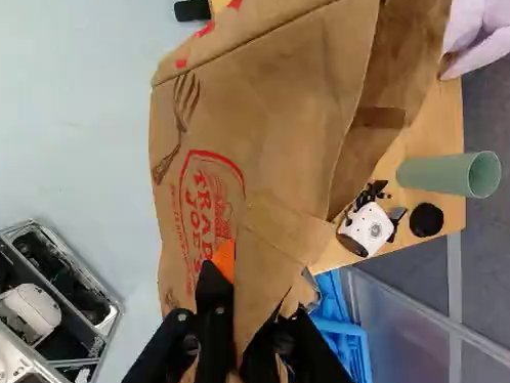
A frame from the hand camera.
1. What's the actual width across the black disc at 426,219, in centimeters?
8.8 centimetres
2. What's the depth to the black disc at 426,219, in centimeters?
62.8 centimetres
